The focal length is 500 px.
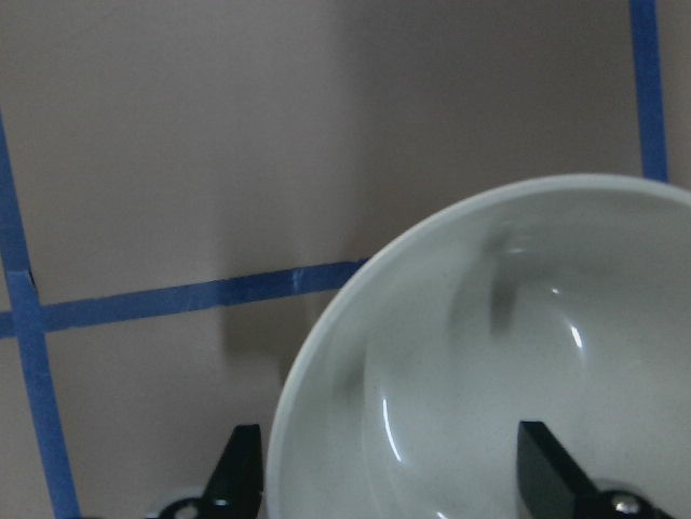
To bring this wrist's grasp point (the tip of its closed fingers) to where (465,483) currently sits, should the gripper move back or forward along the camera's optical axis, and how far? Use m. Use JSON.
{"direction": "forward", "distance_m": 0.030}

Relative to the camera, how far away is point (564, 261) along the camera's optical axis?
0.179 meters

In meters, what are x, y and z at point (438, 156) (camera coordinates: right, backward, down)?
(0.034, -0.187, -0.039)

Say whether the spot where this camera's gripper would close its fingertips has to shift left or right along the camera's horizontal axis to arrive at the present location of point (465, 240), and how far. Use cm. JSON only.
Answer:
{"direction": "right", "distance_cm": 2.8}

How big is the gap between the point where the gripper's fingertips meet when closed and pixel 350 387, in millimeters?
24

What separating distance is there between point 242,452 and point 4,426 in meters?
0.118

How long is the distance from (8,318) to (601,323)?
21.9 cm

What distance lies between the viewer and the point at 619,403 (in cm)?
18.1

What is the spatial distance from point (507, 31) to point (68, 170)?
0.167m

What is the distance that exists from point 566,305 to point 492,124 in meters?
0.072

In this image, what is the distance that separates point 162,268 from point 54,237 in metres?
0.041

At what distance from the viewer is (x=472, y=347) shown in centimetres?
18.8

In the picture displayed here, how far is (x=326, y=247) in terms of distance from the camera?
0.189 meters

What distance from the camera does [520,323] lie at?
0.188m

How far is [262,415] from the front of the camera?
19.6cm

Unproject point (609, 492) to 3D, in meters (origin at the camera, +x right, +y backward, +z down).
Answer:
(0.057, -0.108, 0.050)

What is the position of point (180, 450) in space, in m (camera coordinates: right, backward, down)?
(-0.065, -0.195, 0.073)

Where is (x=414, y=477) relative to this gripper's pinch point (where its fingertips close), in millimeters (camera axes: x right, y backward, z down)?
(12, -26, 23)

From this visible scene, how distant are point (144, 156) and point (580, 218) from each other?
154 millimetres

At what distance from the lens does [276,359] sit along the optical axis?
0.194 metres

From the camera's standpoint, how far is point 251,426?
0.484 ft

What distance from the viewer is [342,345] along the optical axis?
171 millimetres
